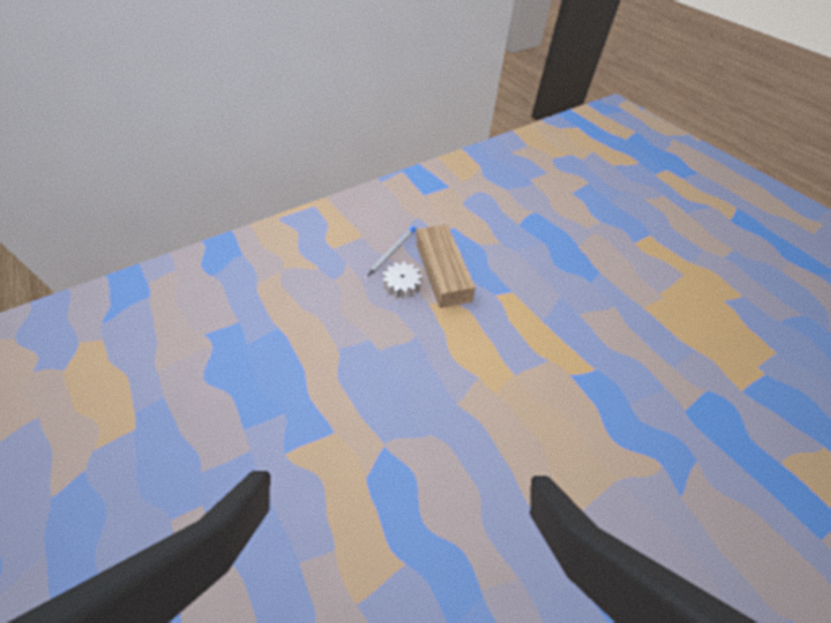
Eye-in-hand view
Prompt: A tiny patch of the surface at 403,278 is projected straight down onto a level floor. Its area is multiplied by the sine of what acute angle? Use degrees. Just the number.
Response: 90

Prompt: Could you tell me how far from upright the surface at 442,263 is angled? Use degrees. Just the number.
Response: 89

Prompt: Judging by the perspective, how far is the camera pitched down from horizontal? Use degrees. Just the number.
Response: 53

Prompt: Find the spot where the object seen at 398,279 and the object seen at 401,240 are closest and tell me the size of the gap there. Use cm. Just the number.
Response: 1.6

